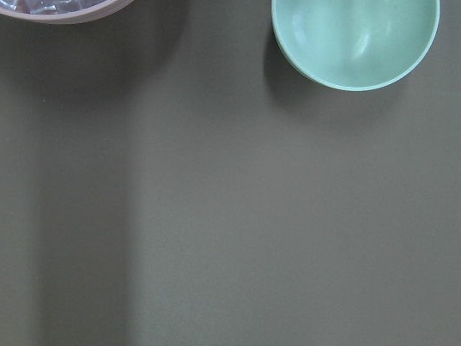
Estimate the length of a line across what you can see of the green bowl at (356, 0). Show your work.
Actual size ≈ 13.6 cm
Edges: (272, 12), (439, 12)
Apparent size = 439 - 272 = 167 px
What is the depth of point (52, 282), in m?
0.37
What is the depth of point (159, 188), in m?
0.38
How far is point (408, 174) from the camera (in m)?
0.38
